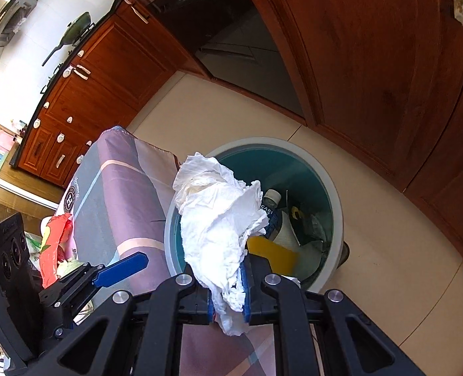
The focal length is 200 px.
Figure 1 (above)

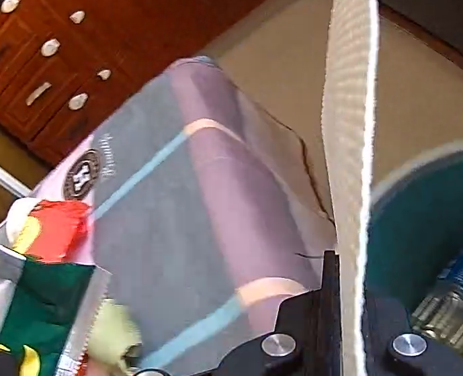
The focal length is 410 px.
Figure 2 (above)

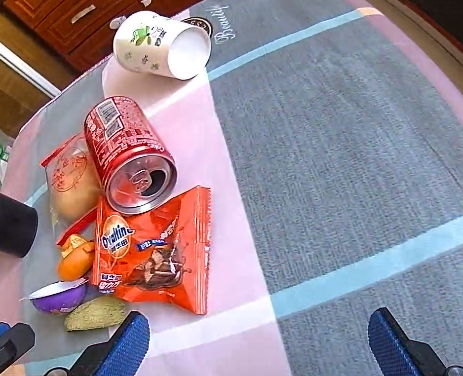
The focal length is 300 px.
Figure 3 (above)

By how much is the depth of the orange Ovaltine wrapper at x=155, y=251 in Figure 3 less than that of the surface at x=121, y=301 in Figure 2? 0.181 m.
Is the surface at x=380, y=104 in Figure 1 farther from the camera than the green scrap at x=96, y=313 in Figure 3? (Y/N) Y.
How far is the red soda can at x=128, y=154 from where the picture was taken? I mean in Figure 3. Approximately 0.195 m.
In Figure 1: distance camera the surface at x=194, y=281 Approximately 0.079 m.
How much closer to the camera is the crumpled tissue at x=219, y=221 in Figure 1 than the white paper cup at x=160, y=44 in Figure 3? 0.153 m.
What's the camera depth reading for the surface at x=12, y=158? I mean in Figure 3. Approximately 0.440 m.
